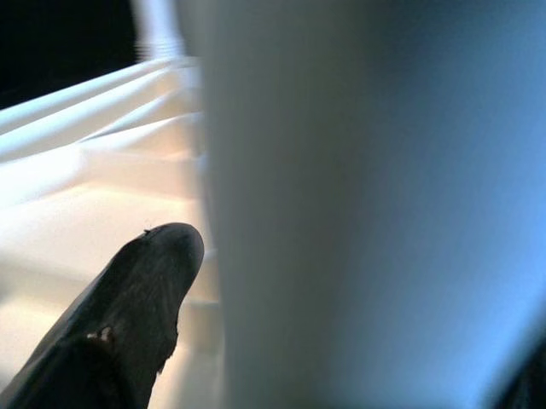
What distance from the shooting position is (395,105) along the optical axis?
0.06 metres

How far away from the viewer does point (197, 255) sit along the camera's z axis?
91 millimetres

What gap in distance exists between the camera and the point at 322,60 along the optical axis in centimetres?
6.5

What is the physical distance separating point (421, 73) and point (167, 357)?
0.08 m

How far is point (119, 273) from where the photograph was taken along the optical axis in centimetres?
6.4

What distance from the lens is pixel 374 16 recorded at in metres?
0.06

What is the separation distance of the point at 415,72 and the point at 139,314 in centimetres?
6.4

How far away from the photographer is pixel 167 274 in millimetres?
74

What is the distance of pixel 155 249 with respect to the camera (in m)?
0.07

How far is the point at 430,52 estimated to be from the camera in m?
0.06

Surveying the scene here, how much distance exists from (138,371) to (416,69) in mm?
72

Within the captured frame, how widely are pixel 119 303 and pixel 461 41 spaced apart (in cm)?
7.1

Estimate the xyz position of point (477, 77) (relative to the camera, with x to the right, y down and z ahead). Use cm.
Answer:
(3.3, -2.0, 5.5)

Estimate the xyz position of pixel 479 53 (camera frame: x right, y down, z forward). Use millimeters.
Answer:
(32, -23, 54)

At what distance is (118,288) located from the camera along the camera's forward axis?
0.06 metres

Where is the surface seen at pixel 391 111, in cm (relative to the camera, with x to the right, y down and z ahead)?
(2.1, -1.6, 6.0)
